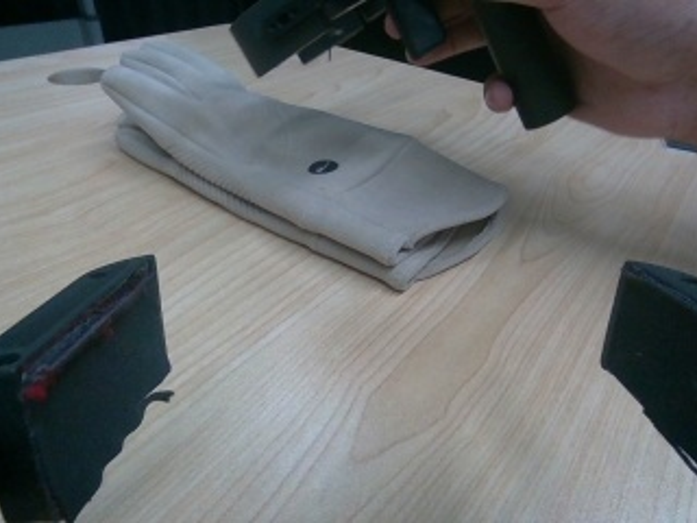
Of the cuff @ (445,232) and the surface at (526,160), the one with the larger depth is the surface at (526,160).
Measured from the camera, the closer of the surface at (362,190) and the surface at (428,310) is the surface at (428,310).
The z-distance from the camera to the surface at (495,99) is twenty-two centimetres.
